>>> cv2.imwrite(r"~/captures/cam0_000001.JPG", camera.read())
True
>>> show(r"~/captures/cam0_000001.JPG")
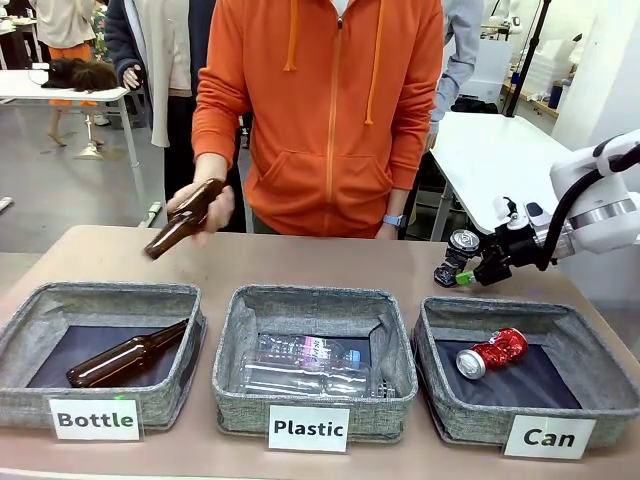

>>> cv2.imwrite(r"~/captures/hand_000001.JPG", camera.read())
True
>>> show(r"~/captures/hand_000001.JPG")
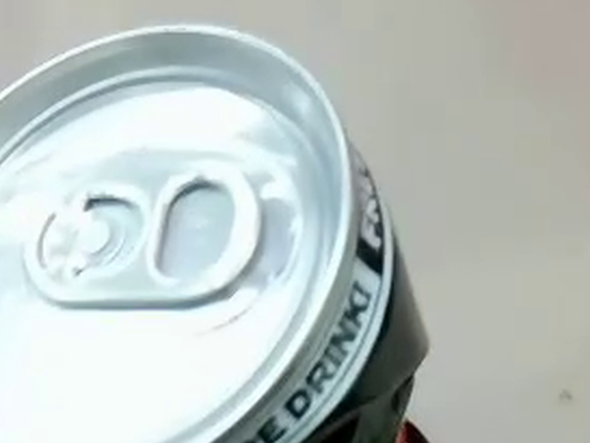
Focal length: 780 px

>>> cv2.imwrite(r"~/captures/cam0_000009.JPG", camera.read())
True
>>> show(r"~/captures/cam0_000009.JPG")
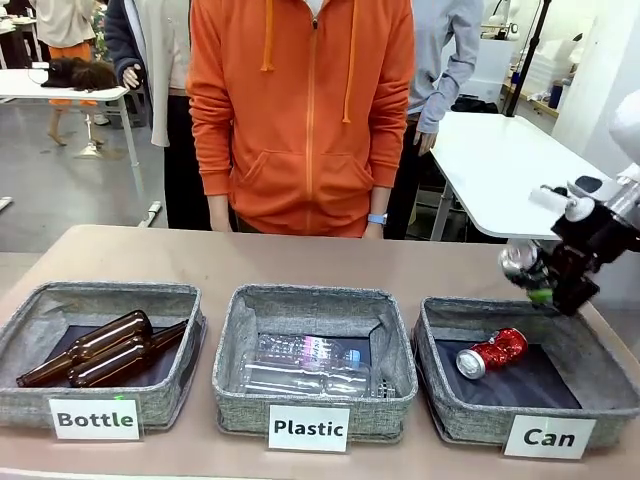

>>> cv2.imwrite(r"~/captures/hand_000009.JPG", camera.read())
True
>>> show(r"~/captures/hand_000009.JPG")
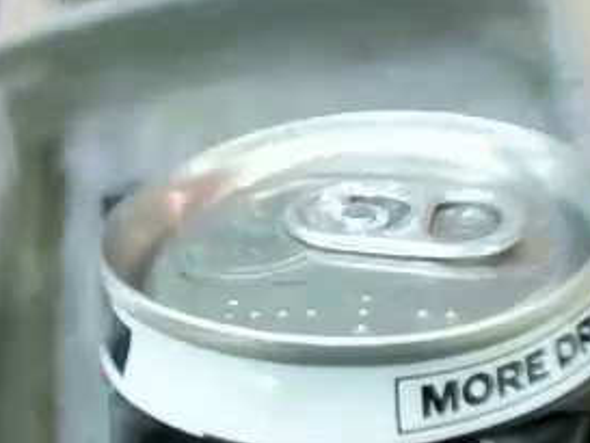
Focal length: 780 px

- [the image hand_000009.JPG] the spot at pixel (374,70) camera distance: 29 centimeters.
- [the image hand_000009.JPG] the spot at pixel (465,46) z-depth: 27 centimeters.
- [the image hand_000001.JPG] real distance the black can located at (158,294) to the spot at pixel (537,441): 14 centimeters.
